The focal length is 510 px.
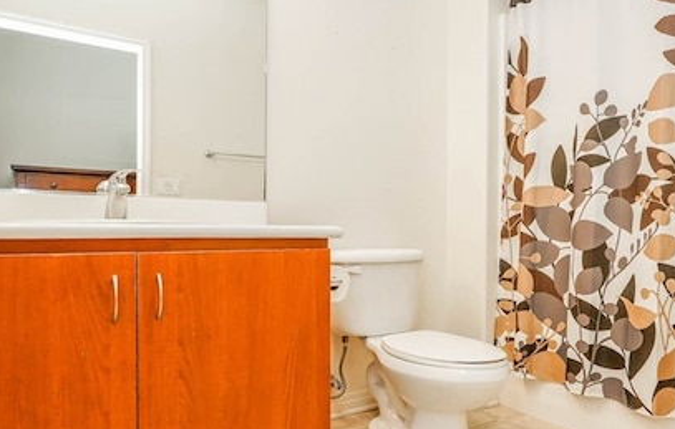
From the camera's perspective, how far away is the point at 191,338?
3.93ft

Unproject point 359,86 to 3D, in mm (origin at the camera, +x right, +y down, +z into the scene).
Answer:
(92, -521, 2105)

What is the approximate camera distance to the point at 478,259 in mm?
2157

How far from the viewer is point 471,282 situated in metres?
2.18

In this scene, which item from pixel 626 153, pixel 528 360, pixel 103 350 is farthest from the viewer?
pixel 528 360

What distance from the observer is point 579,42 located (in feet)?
6.16

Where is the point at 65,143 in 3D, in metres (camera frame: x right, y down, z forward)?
(-0.82, -0.21, 1.61)

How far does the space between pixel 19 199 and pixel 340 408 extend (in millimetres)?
1349

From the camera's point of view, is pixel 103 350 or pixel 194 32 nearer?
pixel 103 350

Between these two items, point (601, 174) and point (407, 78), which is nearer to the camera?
point (601, 174)

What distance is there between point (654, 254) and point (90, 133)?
183 cm

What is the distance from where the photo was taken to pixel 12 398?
3.34 feet

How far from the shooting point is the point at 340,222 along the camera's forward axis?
204 centimetres

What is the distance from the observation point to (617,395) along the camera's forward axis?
168cm

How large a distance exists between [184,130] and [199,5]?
44 cm

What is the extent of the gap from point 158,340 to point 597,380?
147cm

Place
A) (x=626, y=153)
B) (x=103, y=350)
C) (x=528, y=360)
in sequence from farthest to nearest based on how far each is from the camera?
(x=528, y=360) > (x=626, y=153) > (x=103, y=350)

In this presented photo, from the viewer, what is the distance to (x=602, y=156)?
176 centimetres

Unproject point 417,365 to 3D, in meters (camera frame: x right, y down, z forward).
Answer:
(0.25, 0.46, 1.55)

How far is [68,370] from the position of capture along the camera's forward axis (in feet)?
3.51

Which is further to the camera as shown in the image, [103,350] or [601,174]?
[601,174]

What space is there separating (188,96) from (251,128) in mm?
234

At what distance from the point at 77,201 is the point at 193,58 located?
61 cm
